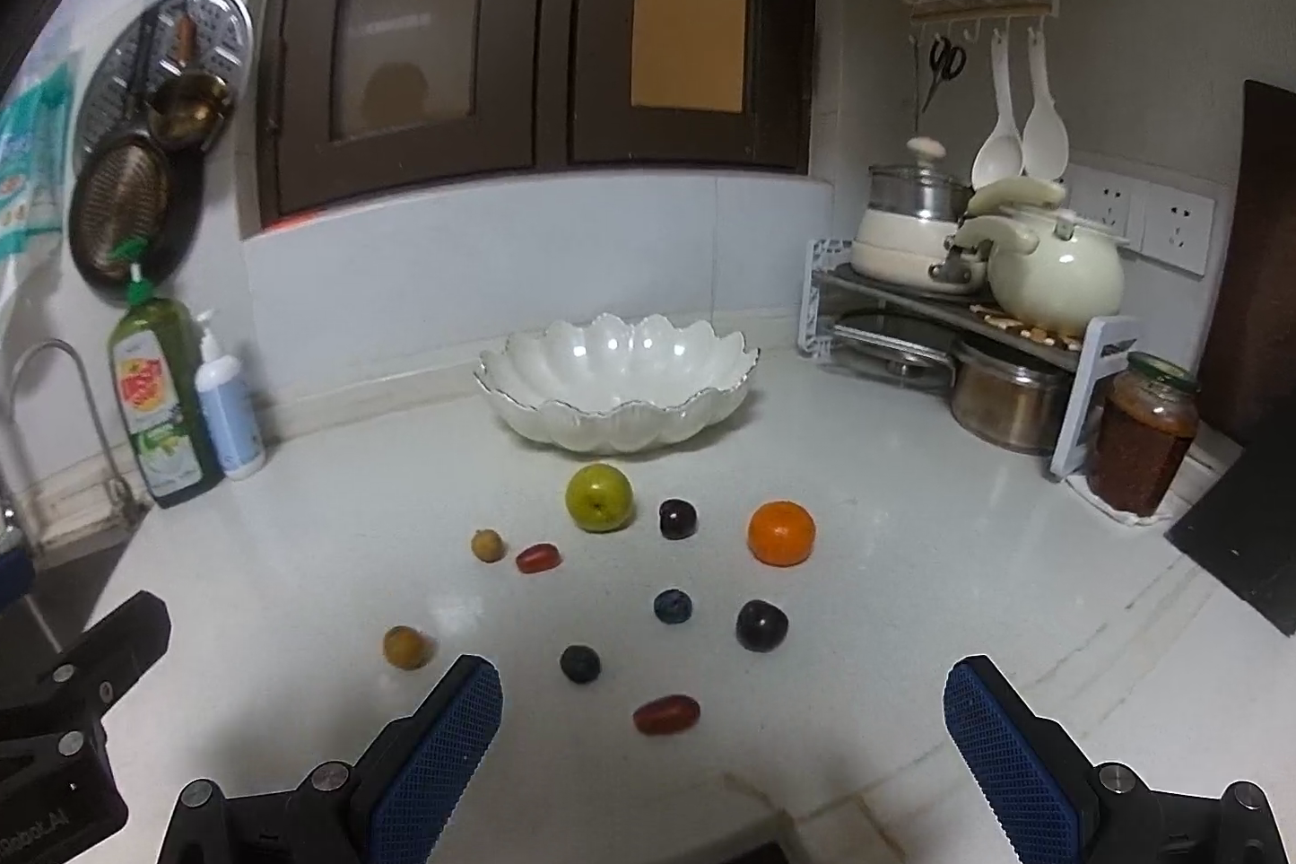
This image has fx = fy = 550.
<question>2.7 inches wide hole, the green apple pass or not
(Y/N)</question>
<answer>Y</answer>
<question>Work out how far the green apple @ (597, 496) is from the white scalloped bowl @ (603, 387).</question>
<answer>about 10.6 inches</answer>
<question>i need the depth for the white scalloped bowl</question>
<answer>about 24.1 inches</answer>
